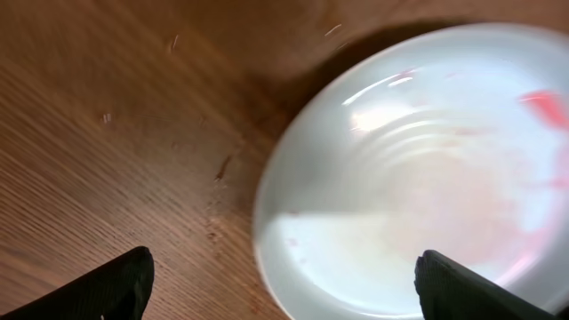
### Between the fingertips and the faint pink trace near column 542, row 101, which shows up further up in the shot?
The faint pink trace near column 542, row 101

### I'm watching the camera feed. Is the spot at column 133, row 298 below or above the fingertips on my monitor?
Below

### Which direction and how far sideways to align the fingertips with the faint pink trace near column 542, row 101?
4.9 in to the right

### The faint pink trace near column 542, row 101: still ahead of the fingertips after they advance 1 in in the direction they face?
Yes

